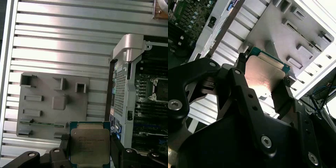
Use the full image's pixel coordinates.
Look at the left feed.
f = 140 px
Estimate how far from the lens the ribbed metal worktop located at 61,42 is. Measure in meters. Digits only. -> 0.46
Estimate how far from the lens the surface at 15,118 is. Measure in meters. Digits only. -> 0.44
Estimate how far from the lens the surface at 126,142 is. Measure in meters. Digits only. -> 0.28
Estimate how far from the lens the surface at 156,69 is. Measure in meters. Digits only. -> 0.43
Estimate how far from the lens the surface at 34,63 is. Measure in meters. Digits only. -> 0.46
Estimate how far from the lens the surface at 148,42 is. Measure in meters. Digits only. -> 0.29
